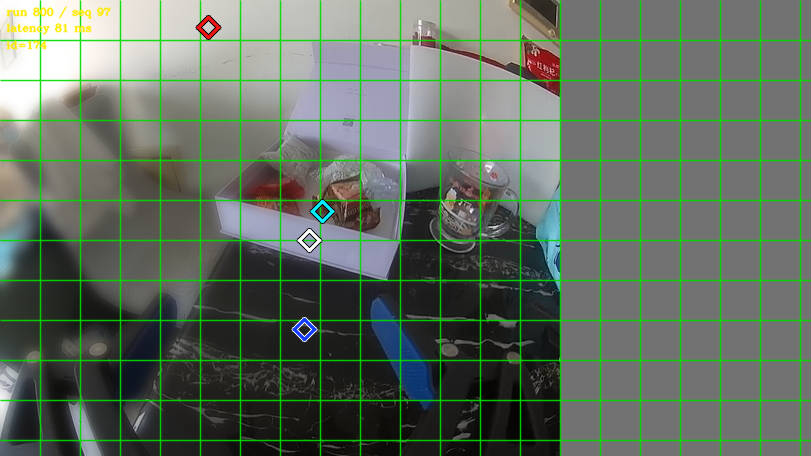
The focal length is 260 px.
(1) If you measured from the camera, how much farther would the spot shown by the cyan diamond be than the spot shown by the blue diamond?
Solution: About 12.4cm.
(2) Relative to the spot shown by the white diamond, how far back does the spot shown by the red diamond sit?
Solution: About 26.8cm.
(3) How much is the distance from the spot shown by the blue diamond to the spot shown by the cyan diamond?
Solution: About 17.8cm.
